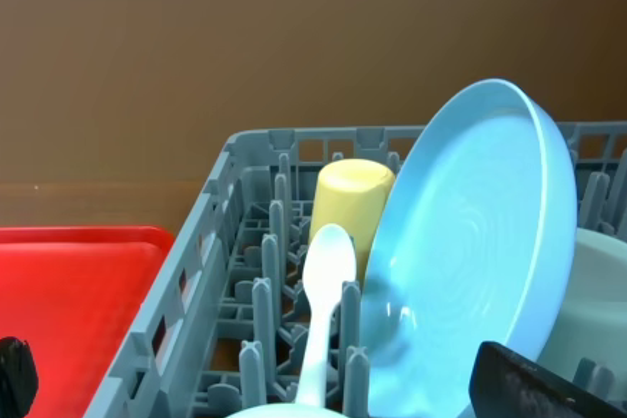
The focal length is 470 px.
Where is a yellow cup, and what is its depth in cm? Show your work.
Position in the image: (354, 179)
Endpoints: (313, 206), (376, 225)
Apparent size = √((376 - 313)² + (225 - 206)²) = 66 px
True size ≈ 4.5 cm
Distance = focal length · true size / apparent size = 470 · 4.5 / 66 = 32.0 cm
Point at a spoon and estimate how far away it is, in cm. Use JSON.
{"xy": [331, 251], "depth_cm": 28.8}
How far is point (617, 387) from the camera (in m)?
0.227
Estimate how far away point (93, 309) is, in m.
0.398
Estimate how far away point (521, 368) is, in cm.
7.8
